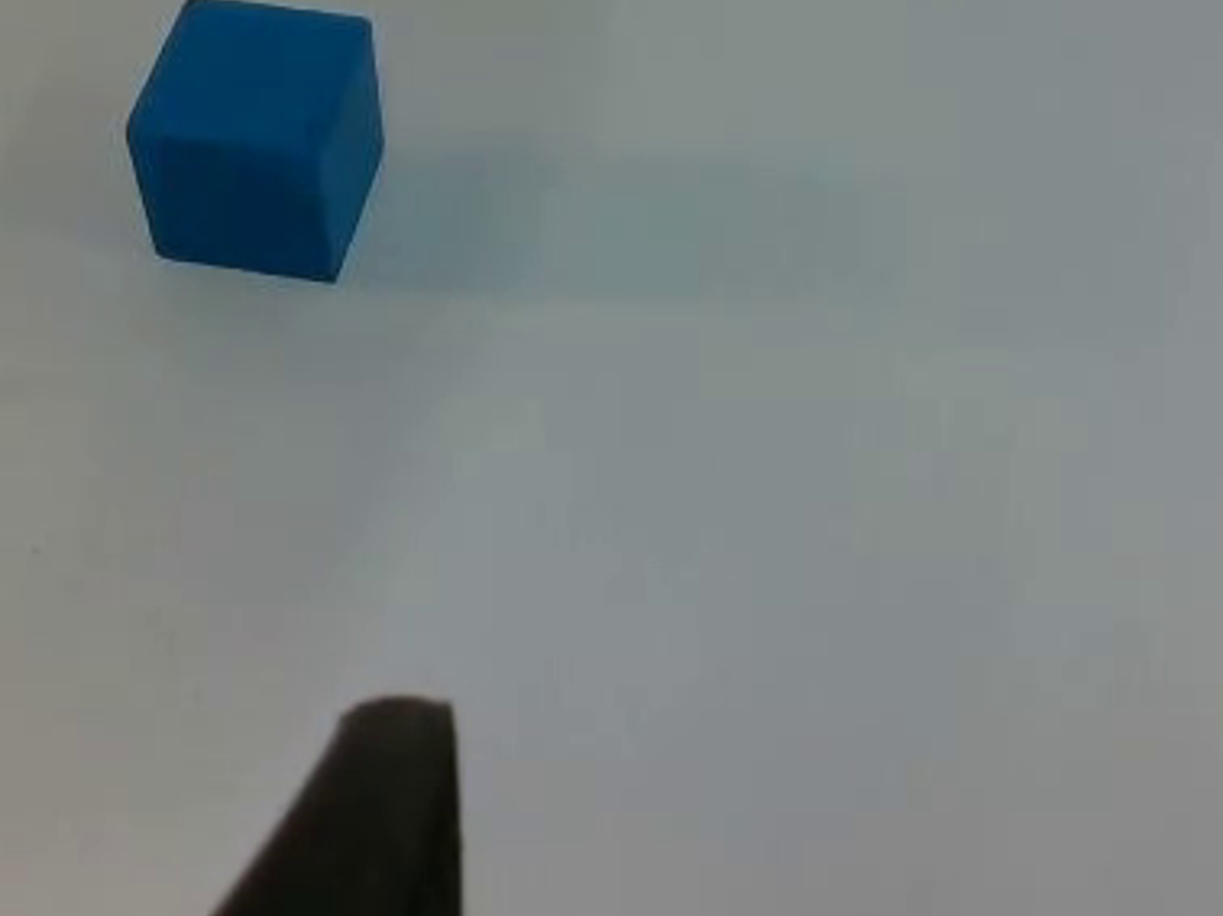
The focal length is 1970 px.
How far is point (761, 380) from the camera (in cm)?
48.3
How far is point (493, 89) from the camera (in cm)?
55.2
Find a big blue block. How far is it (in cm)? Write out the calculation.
Location: (253, 127)
Endpoints: (236, 265), (272, 9)
Size in pixels = √((272 − 236)² + (265 − 9)²) = 259 px
Physical size ≈ 6.6 cm
Depth = focal length × physical size / size in pixels = 1970 × 6.6 / 259 = 50.2 cm
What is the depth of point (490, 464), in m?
0.468
